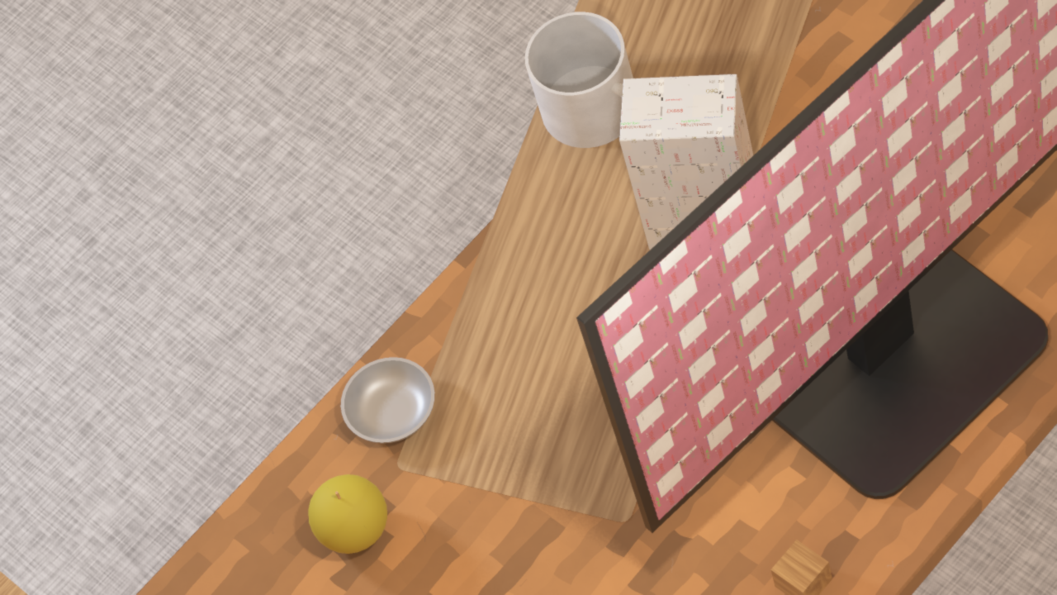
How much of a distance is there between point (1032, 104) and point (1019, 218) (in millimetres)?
205

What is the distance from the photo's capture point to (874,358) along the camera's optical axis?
7.954 ft

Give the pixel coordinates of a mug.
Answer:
(579, 78)

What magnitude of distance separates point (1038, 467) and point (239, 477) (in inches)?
34.44

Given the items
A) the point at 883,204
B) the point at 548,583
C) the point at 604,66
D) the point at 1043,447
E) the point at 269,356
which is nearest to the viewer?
the point at 883,204

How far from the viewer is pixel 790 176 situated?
82.38 inches

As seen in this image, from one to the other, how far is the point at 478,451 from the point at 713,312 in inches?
15.95

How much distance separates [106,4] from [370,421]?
1.237 metres

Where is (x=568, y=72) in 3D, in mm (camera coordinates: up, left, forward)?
(207, -37, 2656)

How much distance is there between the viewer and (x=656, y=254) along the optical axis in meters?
2.024

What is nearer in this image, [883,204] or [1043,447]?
[883,204]

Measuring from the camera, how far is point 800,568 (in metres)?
2.336

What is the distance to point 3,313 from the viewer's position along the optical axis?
11.091 ft

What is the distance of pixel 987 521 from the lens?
3028mm

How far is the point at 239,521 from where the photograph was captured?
2.487 m

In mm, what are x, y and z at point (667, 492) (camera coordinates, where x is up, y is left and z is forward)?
(-153, -109, 2269)

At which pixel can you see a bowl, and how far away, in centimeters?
(387,400), 251.6 centimeters

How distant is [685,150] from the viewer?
7.888 ft
